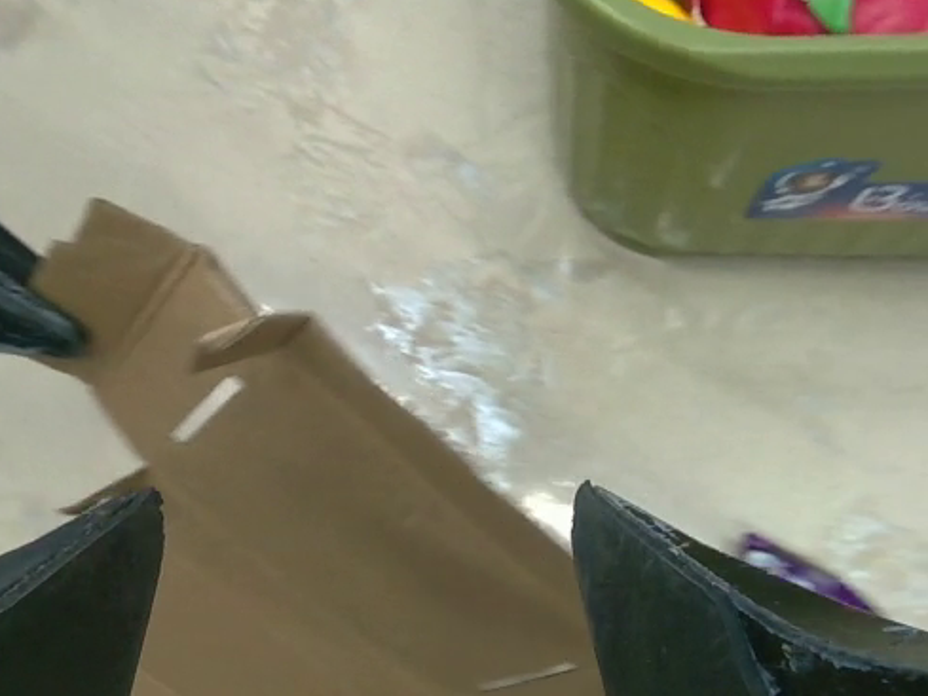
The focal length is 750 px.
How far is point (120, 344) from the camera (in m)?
0.197
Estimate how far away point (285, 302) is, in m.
0.388
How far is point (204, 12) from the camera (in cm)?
44.9
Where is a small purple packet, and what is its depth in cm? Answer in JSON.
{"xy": [754, 543], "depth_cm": 30.1}
